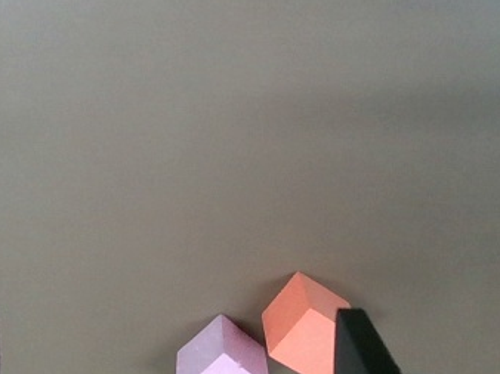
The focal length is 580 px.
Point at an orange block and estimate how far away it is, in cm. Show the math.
Pixel: (306, 327)
Edges: (285, 366), (329, 289)
Span in pixels = √((329 - 285)² + (366 - 289)²) = 89 px
True span ≈ 8.2 cm
Distance = focal length · true span / span in pixels = 580 · 8.2 / 89 = 53.4 cm
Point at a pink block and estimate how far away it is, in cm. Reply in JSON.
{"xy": [225, 373], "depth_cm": 50.5}
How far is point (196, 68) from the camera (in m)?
0.49
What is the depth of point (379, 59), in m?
0.49
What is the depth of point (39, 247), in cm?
53.7
